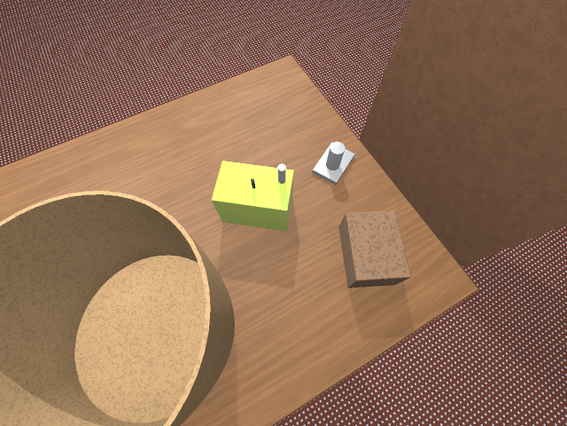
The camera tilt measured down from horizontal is 66°.
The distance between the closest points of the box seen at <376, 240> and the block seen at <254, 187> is 7.4 centimeters.
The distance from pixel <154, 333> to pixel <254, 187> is 21.9 centimeters.
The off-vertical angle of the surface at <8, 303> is 1°.
